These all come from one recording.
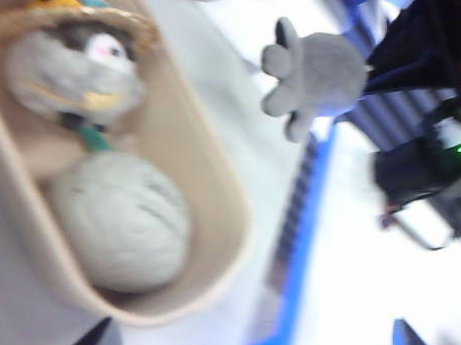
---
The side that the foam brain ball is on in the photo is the left.
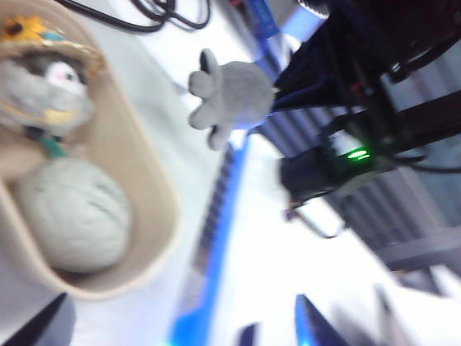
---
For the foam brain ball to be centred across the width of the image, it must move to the right.
